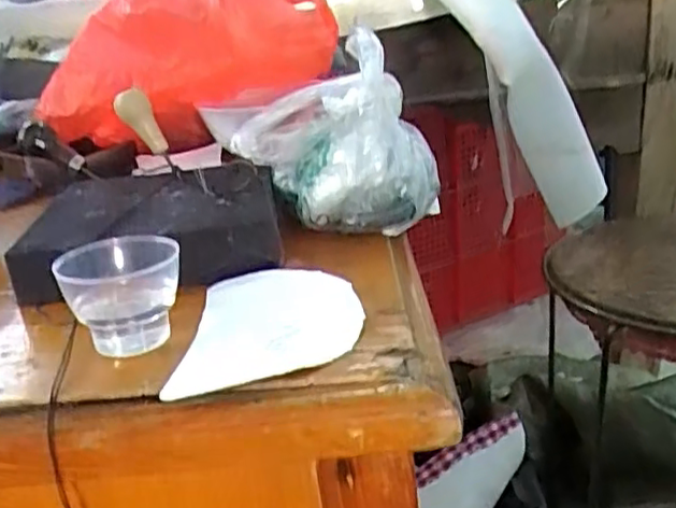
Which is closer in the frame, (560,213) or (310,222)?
(310,222)

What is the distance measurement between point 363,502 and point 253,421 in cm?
7.4

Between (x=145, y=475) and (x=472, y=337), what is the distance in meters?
1.105

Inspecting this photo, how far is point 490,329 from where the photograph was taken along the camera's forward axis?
4.475 ft

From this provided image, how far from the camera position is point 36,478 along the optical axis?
0.996ft

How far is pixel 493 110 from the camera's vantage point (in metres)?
0.825

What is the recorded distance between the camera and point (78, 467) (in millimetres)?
301

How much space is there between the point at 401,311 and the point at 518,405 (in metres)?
0.612

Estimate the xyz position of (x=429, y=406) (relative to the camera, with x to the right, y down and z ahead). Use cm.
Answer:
(3.7, 6.2, 29.3)

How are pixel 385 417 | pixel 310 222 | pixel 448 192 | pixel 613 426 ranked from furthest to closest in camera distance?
pixel 448 192 > pixel 613 426 > pixel 310 222 > pixel 385 417

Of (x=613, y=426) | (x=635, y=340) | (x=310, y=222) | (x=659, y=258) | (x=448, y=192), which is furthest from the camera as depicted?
(x=448, y=192)

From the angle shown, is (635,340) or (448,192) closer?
(635,340)

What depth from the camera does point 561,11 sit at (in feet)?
2.864

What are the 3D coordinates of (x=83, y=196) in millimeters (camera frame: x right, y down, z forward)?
(-177, -40, 502)

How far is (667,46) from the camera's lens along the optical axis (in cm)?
91.4

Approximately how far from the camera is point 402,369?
1.016 ft

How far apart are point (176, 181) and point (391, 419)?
0.856 ft

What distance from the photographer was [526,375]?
37.38 inches

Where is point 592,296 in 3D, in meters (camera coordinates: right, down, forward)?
(0.235, 0.039, 0.664)

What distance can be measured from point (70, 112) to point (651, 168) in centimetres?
73.2

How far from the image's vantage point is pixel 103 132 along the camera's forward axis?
64.2 centimetres

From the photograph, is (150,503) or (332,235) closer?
(150,503)
